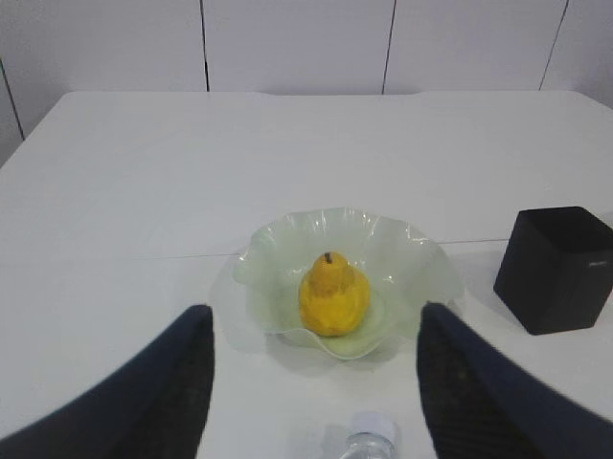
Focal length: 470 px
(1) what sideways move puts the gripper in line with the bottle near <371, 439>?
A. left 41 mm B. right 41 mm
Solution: B
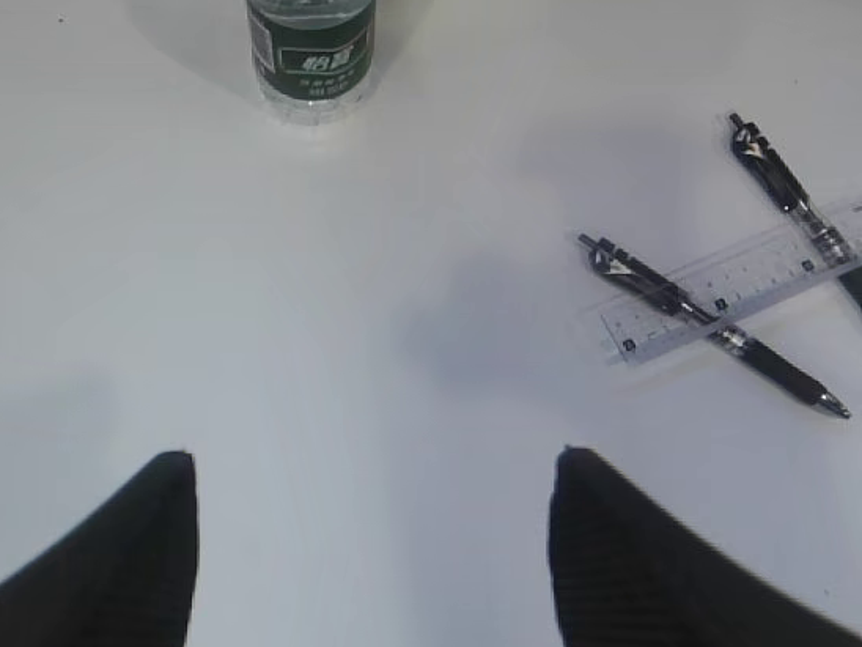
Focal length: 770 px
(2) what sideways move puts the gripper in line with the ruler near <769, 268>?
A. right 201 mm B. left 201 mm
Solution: A
